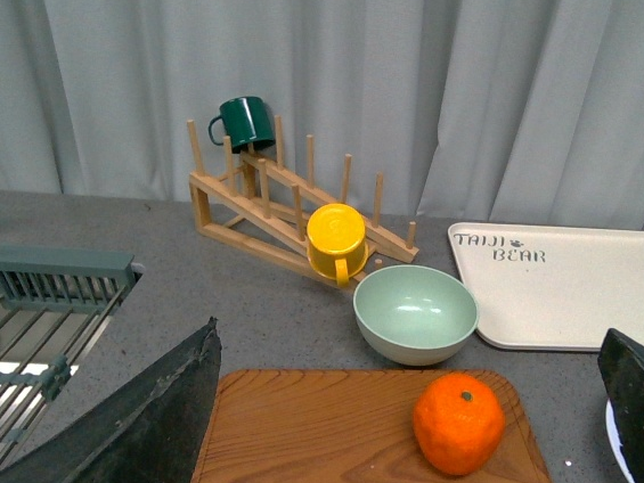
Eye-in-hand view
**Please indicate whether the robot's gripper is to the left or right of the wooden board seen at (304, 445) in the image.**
Right

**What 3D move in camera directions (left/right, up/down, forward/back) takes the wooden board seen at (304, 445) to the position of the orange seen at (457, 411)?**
Right 125 millimetres, up 44 millimetres, back 42 millimetres

